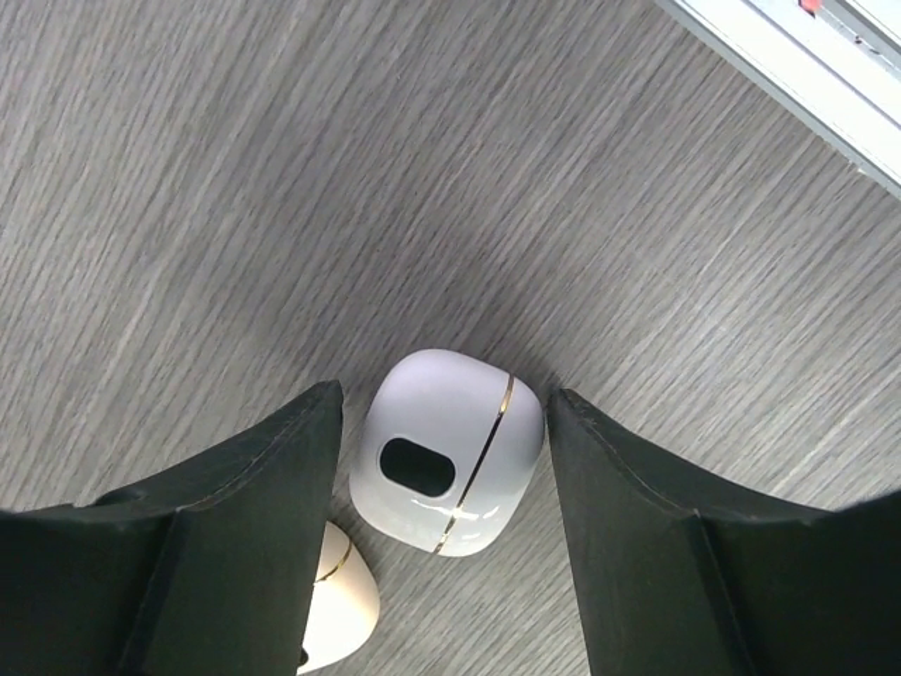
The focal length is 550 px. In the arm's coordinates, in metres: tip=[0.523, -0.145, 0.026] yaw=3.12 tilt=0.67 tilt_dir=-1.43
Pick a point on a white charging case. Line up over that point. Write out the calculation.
White charging case: at (442, 471)
Spot straight below the gripper: (442, 403)
Offset right in the image ≈ 0.002 m
Offset up in the image ≈ -0.011 m
Image right, in the arm's axes = (cos(yaw), sin(yaw)) = (cos(3.12), sin(3.12)) = (-1.000, 0.022)
Image up, in the arm's axes = (-sin(yaw), cos(yaw)) = (-0.022, -1.000)
Move = offset right × image right + offset up × image up = 0.002 × (-1.000, 0.022) + (-0.011) × (-0.022, -1.000) = (-0.002, 0.011) m
New position = tip + move = (0.523, -0.145) + (-0.002, 0.011) = (0.521, -0.134) m
Distance to move = √((-0.002)² + 0.011²) = 0.011 m
Lined up before moving (within 0.02 m)? 0.011 < 0.02, so yes
